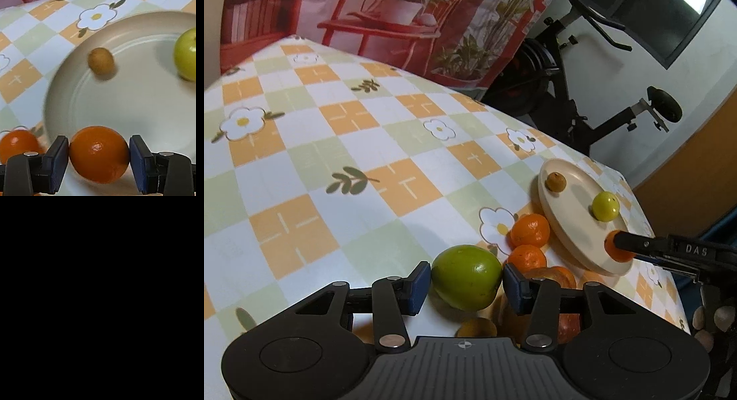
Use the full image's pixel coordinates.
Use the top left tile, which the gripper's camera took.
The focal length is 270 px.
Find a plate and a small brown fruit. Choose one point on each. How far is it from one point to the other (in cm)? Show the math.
Plate: pixel (147, 115), depth ≈ 23.4 cm
Small brown fruit: pixel (100, 62), depth ≈ 26.5 cm
Offset across the image ≈ 6.4 cm
Depth offset = 26.5 − 23.4 = 3.1 cm
Total distance = √(offset across the image² + depth offset²) = √(6.4² + 3.1²) = 7.1 cm
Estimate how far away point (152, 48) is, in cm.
28.1
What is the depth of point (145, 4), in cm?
34.7
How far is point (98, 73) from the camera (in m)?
0.277
